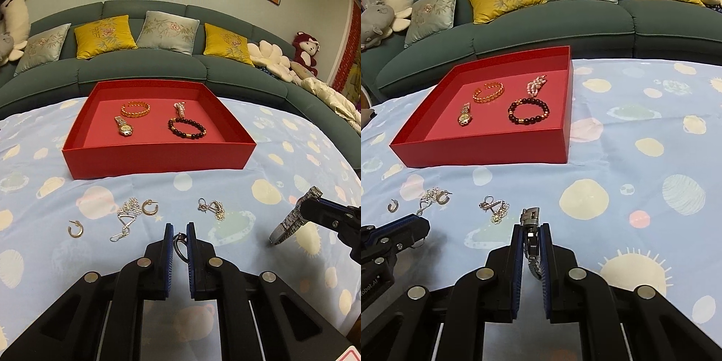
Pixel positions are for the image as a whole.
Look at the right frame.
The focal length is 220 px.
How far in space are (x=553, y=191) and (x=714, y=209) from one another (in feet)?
0.54

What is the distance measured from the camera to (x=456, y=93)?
1.317ft

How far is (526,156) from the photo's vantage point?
0.23m

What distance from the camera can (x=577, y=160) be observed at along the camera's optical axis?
0.783ft

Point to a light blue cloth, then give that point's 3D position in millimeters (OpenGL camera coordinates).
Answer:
(676,172), at (140, 6, -202)

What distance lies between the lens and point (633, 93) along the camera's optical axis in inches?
11.66

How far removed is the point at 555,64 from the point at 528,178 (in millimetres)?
251

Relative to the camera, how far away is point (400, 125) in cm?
38.6

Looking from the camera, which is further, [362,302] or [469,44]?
[469,44]

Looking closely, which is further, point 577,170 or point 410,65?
point 410,65

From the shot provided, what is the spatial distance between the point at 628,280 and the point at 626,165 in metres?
0.12

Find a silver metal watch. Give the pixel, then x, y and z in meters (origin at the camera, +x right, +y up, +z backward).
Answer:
(531,238), at (-0.005, -0.031, -0.116)

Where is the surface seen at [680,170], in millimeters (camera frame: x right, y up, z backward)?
(146, 10, -203)

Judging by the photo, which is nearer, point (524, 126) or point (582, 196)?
point (582, 196)

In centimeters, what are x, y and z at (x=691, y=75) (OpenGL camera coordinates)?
(27.6, 18.5, -30.5)

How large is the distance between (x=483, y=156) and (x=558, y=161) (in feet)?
0.28

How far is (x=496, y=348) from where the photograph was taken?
5.38 inches

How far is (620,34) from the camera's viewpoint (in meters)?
0.71

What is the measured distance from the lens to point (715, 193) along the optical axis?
177mm
